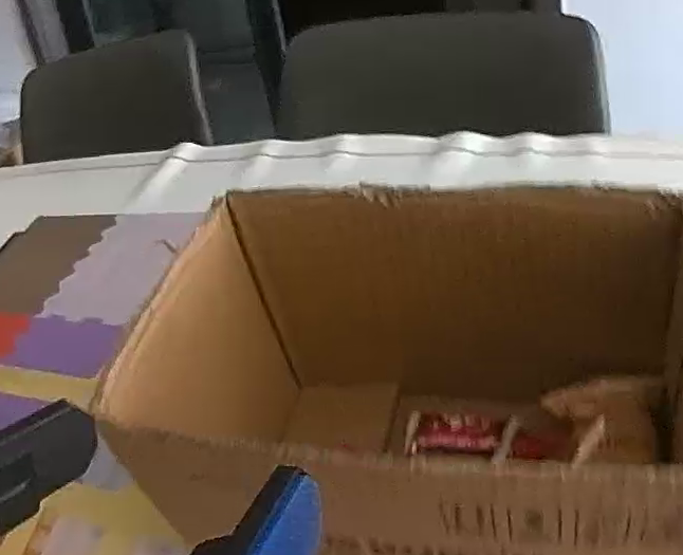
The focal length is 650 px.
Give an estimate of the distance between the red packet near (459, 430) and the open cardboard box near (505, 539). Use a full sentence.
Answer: The real-world distance between the red packet near (459, 430) and the open cardboard box near (505, 539) is approximately 6.0 inches.
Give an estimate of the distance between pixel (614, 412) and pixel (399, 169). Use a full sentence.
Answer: The real-world distance between pixel (614, 412) and pixel (399, 169) is approximately 15.5 inches.
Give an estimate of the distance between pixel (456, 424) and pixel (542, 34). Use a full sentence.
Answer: The real-world distance between pixel (456, 424) and pixel (542, 34) is approximately 18.2 inches.
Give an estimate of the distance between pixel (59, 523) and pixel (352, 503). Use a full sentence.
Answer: The real-world distance between pixel (59, 523) and pixel (352, 503) is approximately 10.9 inches.
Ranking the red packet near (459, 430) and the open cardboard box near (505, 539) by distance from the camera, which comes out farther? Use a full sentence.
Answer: Between the open cardboard box near (505, 539) and the red packet near (459, 430), the one that lies farther from the camera is the red packet.
